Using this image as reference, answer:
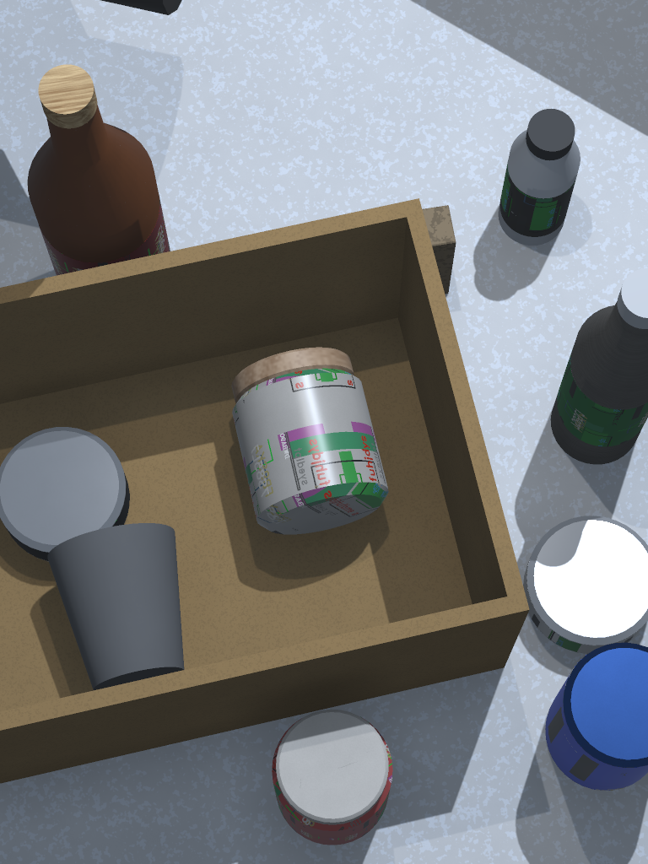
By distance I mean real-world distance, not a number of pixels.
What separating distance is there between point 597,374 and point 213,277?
0.788 feet

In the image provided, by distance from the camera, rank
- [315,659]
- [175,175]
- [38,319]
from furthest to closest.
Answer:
[175,175] > [38,319] > [315,659]

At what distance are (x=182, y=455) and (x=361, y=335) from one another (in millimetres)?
147

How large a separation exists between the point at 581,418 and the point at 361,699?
229mm

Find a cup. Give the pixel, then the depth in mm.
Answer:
[122,601], 1196 mm

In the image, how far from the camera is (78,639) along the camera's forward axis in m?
1.212

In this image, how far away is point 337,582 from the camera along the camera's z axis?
50.27 inches

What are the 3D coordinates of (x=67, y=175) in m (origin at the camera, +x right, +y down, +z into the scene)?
(-0.147, -0.147, 1.118)

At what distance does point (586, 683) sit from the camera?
3.766ft

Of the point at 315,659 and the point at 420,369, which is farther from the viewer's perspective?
the point at 420,369

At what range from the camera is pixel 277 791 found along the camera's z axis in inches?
45.45

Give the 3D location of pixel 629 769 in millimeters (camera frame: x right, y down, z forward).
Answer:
(178, 197, 1142)

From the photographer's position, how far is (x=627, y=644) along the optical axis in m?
1.158

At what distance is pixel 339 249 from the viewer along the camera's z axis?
1.198 meters

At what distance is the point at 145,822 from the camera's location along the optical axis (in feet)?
4.045

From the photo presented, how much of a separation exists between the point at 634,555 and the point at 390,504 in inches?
6.44

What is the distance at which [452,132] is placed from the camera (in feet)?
4.526

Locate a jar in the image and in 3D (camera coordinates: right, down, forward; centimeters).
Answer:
(307, 441), at (-1.0, 0.6, 121.6)

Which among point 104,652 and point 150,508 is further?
point 150,508
